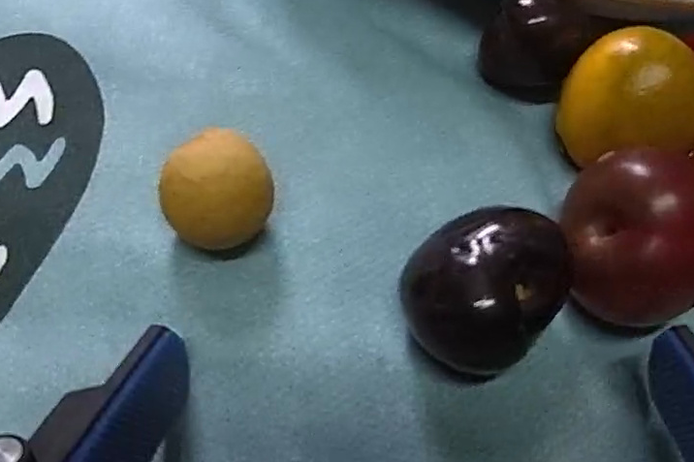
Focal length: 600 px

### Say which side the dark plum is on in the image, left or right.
Right

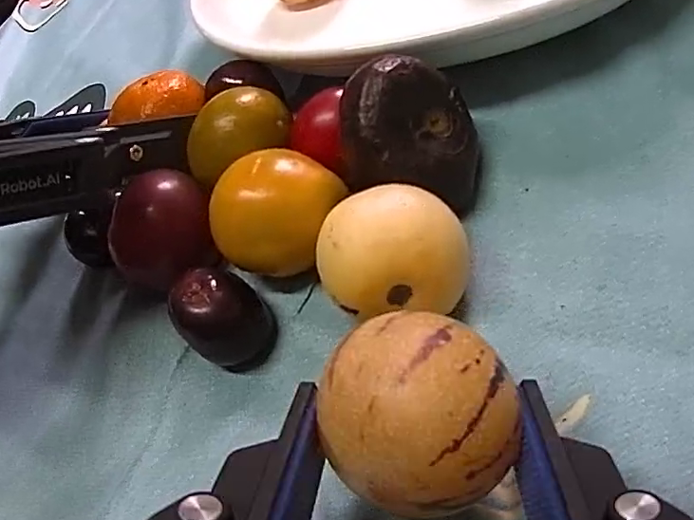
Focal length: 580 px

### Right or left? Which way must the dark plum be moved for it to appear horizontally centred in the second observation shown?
Right

